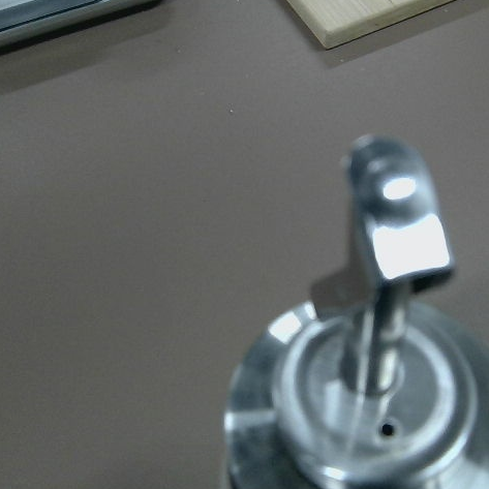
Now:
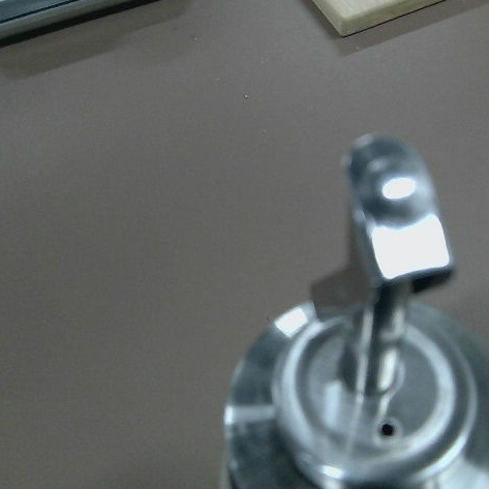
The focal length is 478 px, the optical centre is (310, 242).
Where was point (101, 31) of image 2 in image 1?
[83, 44]
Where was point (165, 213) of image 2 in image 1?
[151, 233]
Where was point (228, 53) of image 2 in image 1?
[212, 66]
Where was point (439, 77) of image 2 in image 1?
[423, 89]
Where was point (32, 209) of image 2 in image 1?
[16, 230]
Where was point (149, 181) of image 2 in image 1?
[134, 200]
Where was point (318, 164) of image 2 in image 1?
[304, 181]
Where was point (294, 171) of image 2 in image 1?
[280, 187]
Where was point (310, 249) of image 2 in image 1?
[297, 268]
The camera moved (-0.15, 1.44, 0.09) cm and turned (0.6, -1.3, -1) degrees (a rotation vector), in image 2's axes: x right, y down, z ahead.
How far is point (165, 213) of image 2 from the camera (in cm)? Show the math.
Same point in image 1: (151, 233)
Lens distortion: small
Without the rotation = (151, 233) rotated by (-0.6, 1.3, 1) degrees = (163, 235)
Shift in y = 235 - 213 = 22 px
Pixels from centre = 235 - 242 = -7 px
Depth = (focal length × move down - pixels from centre × move ahead) / shift = (478 × 1.44 - (-7) × 0.09) / 22 = (688.32 - (-0.63)) / 22 = 688.95 / 22 = 31.3 cm
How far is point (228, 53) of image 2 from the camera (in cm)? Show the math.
Same point in image 1: (212, 66)
Lens distortion: small
Without the rotation = (212, 66) rotated by (-0.6, 1.3, 1) degrees = (227, 71)
Shift in y = 71 - 53 = 18 px
Pixels from centre = 71 - 242 = -171 px
Depth = (focal length × move down - pixels from centre × move ahead) / shift = (478 × 1.44 - (-171) × 0.09) / 18 = (688.32 - (-15.39)) / 18 = 703.71 / 18 = 39.1 cm
